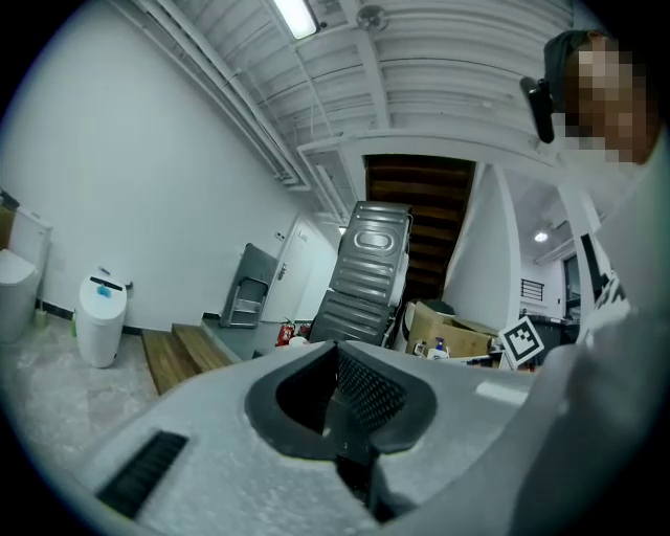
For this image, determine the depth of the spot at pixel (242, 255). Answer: 1.81 meters
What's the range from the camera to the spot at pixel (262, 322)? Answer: 2.52 meters
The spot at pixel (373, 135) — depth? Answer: 1.29 meters
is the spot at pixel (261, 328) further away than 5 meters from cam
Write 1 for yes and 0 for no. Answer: 0
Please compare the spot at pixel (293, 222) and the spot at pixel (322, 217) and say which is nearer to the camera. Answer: the spot at pixel (293, 222)
